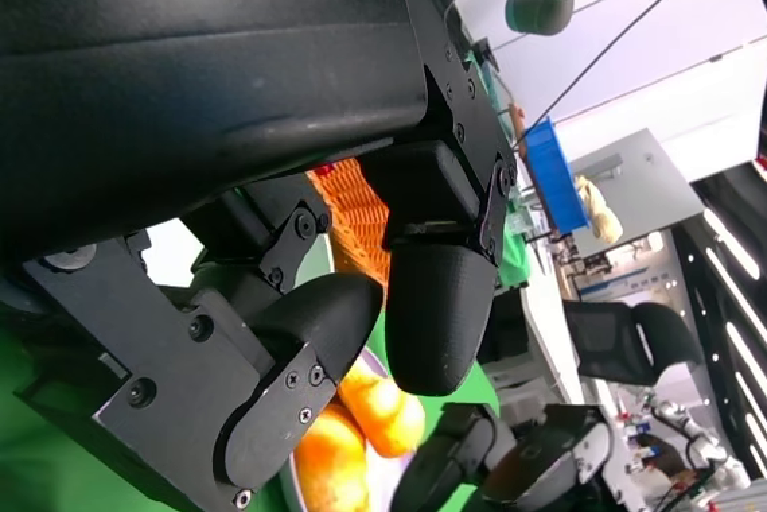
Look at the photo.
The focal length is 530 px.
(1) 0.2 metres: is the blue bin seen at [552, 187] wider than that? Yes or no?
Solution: No.
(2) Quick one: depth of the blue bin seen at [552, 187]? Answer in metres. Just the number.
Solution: 1.178
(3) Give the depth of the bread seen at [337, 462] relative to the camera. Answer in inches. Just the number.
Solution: 14.7
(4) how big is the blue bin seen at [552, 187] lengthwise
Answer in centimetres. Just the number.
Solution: 25.7
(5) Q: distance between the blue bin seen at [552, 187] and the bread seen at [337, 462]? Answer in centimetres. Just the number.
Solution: 92.4
